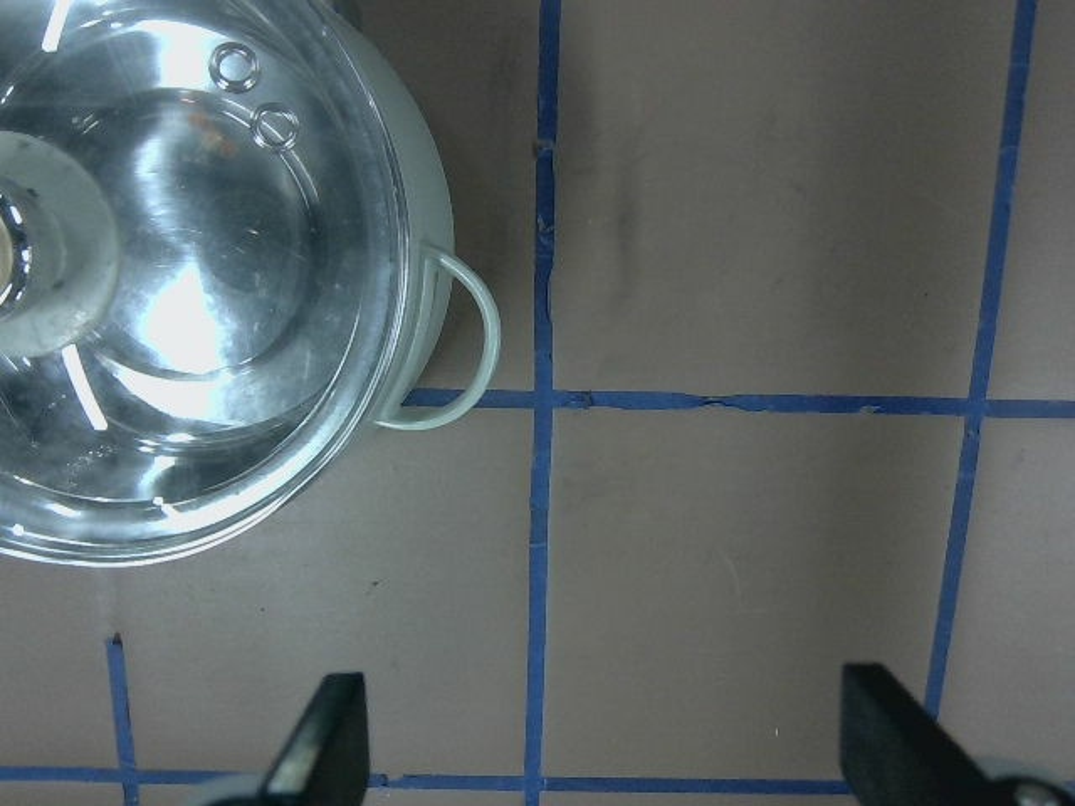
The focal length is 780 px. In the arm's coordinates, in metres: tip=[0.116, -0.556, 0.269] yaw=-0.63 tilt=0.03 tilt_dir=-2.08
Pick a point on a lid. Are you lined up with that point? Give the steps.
Lid: pixel (200, 303)
Where the gripper would land: (562, 438)
Error right in the picture: about -0.171 m
Error up in the picture: about 0.077 m
Picture right, in the arm's axes = (cos(yaw), sin(yaw)) = (cos(-0.63), sin(-0.63)) = (0.808, -0.589)
Picture up, in the arm's axes = (-sin(yaw), cos(yaw)) = (0.589, 0.808)
Move = error right * picture right + error up * picture up = -0.171 * (0.808, -0.589) + 0.077 * (0.589, 0.808) = (-0.093, 0.163) m
Target = tip + move = (0.116, -0.556) + (-0.093, 0.163) = (0.023, -0.393) m
Length of the move = sqrt((-0.093)^2 + 0.163^2) = 0.188 m
Lined up (within 0.02 m)? 0.188 >= 0.02, so no
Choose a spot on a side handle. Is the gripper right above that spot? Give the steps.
Side handle: pixel (491, 321)
Where the gripper would land: (562, 438)
Error right in the picture: about -0.028 m
Error up in the picture: about 0.069 m
Picture right, in the arm's axes = (cos(yaw), sin(yaw)) = (cos(-0.63), sin(-0.63)) = (0.808, -0.589)
Picture up, in the arm's axes = (-sin(yaw), cos(yaw)) = (0.589, 0.808)
Move = error right * picture right + error up * picture up = -0.028 * (0.808, -0.589) + 0.069 * (0.589, 0.808) = (0.018, 0.072) m
Target = tip + move = (0.116, -0.556) + (0.018, 0.072) = (0.134, -0.484) m
Length of the move = sqrt(0.018^2 + 0.072^2) = 0.074 m
Lined up (within 0.02 m)? 0.074 >= 0.02, so no
